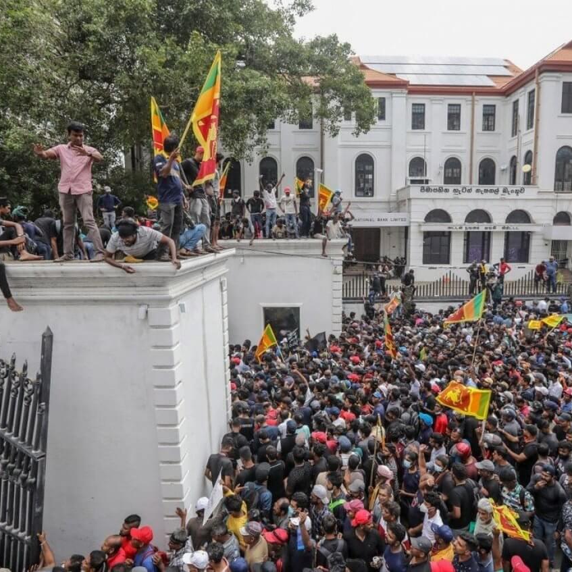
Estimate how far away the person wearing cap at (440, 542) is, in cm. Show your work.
Opposite edges: (442, 524), (442, 559)
Real size ≈ 34.4 cm
Size in the image = 559 - 524 = 35 px
Focal length ≈ 480 px
Distance from the camera = focal length * real size / size in the image = 480 * 34.4 / 35 = 471.8 cm
